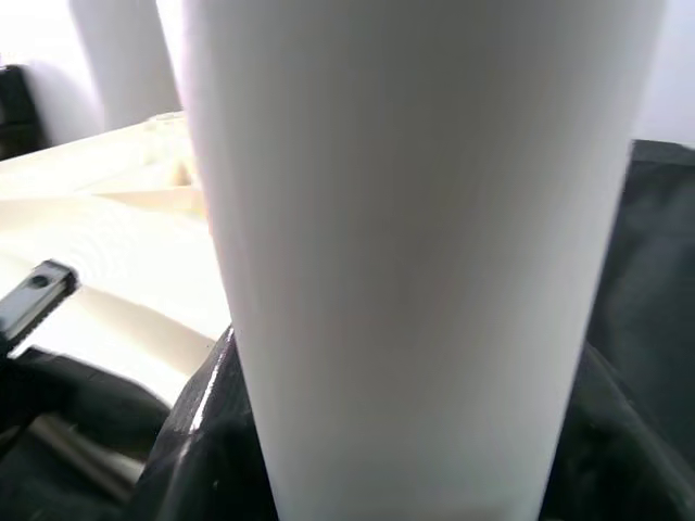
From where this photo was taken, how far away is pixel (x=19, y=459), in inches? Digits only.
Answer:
6.1
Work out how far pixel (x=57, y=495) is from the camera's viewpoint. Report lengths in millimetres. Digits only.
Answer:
144
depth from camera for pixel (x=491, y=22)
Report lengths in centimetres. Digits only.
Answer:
3.8
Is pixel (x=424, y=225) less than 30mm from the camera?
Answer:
no
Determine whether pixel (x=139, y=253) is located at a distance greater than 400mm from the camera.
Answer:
no
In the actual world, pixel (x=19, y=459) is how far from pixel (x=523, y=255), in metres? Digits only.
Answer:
0.187
